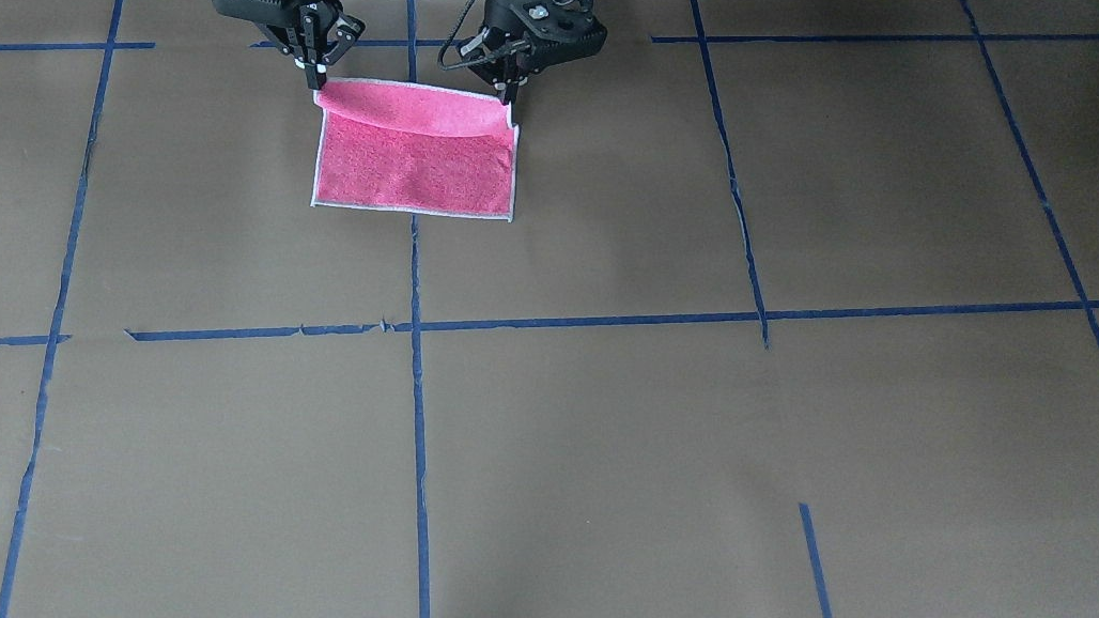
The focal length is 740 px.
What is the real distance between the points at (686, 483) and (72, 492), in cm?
63.3
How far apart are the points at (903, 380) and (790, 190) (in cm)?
25.4
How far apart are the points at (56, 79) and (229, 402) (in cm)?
49.8
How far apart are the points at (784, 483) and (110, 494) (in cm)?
69.8
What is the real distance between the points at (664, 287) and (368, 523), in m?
0.423
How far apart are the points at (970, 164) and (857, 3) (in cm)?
27.8
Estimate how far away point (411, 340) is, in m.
0.825
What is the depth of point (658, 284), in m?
0.869
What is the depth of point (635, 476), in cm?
77.9
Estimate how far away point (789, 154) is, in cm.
95.5
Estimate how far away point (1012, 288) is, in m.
0.883
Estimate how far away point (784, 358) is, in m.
0.840
